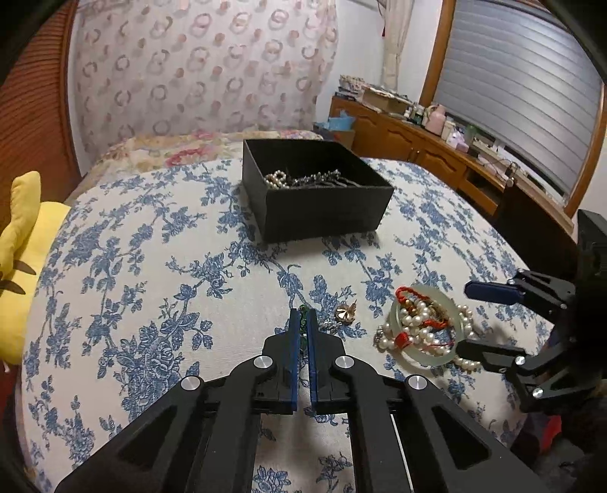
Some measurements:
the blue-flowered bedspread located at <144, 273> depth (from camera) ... 6.4 inches
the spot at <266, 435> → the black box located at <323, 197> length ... 7.0 inches
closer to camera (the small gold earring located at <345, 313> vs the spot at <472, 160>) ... the small gold earring located at <345, 313>
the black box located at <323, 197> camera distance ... 7.5 inches
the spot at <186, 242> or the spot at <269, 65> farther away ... the spot at <269, 65>
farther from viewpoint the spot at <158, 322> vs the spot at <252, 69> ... the spot at <252, 69>
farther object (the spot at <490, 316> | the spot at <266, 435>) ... the spot at <490, 316>
